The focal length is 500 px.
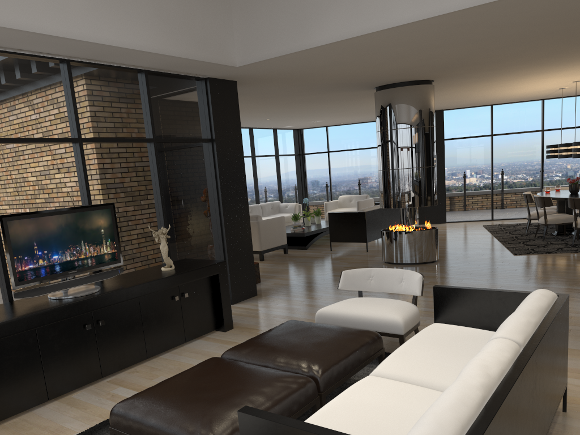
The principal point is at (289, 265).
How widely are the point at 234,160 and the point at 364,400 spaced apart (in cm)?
445

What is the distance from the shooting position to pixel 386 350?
4343 mm

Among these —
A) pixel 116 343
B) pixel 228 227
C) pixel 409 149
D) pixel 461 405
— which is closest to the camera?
pixel 461 405

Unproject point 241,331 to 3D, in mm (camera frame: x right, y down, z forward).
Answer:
(-505, 684, 5212)

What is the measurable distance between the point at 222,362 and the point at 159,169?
2.96 m

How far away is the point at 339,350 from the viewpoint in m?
3.16

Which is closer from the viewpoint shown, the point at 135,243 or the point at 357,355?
the point at 357,355

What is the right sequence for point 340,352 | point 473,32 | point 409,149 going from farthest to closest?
1. point 409,149
2. point 473,32
3. point 340,352

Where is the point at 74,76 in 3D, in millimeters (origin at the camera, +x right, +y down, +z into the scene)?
(-1978, -1732, 4589)

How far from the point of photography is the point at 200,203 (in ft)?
19.4

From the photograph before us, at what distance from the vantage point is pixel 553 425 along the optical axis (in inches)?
116

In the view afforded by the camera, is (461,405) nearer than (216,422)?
Yes

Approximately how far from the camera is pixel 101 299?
403cm

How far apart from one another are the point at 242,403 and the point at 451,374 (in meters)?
1.08

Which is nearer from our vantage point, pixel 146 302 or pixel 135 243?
pixel 146 302

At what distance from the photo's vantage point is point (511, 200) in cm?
1206

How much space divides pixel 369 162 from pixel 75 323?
1116cm

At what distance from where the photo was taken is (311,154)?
14.2m

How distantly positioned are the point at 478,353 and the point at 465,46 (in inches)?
170

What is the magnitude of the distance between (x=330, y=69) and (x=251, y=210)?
6.45m

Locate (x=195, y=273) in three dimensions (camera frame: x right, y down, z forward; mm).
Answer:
(-913, 76, 4840)

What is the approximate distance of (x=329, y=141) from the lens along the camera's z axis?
14.0m

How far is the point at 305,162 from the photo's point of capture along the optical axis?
1432 centimetres
